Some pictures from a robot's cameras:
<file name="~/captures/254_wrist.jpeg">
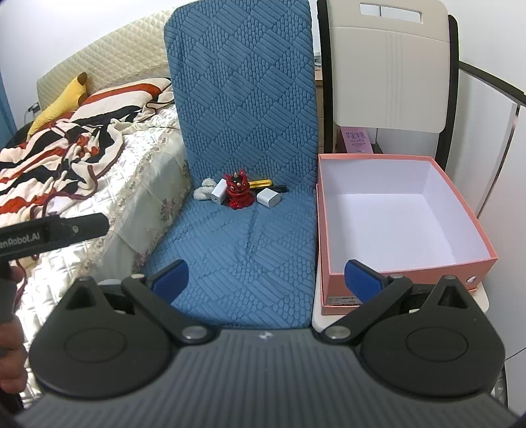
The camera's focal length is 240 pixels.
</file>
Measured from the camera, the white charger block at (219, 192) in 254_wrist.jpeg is 23 in away.
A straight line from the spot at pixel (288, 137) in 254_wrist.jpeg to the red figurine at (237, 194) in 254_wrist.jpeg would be 7 in long.
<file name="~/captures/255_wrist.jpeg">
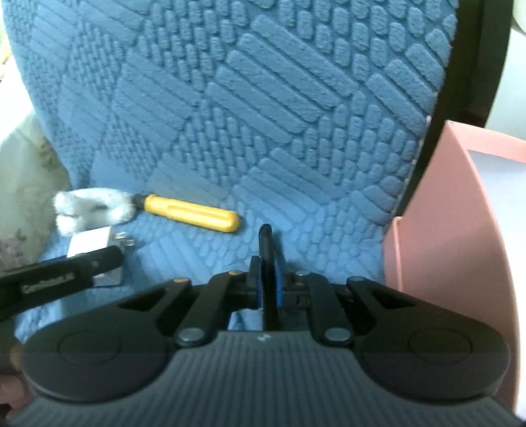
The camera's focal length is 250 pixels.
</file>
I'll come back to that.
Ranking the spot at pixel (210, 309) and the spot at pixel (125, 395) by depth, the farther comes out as the spot at pixel (210, 309).
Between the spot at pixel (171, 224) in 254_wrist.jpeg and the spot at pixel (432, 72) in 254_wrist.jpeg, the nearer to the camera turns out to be the spot at pixel (432, 72) in 254_wrist.jpeg.
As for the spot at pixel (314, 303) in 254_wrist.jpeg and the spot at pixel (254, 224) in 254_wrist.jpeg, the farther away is the spot at pixel (254, 224) in 254_wrist.jpeg.
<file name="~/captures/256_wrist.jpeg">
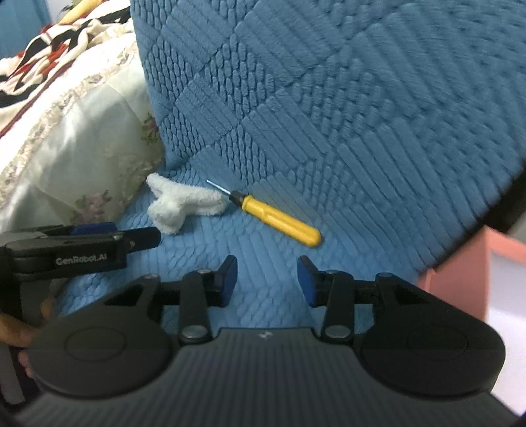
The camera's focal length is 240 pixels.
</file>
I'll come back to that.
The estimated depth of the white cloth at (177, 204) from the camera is 10 in.
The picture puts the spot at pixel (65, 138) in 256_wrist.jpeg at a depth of 8 in.
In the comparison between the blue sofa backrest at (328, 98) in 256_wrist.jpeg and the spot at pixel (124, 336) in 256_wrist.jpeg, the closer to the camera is the spot at pixel (124, 336) in 256_wrist.jpeg.
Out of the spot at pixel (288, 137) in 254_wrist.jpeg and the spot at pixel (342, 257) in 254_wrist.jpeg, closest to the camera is the spot at pixel (342, 257) in 254_wrist.jpeg.
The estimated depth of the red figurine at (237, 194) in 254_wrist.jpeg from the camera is 23 in.
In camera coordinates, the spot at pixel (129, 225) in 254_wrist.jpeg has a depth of 18 in.
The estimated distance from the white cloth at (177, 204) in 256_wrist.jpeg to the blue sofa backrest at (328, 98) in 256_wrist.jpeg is 8 in.
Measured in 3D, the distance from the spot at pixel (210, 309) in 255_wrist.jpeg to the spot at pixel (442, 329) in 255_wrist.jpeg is 3 in.
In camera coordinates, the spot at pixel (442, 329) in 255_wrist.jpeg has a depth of 2 in.
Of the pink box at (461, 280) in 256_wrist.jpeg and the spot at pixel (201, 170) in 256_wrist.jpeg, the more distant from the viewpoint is the spot at pixel (201, 170) in 256_wrist.jpeg.
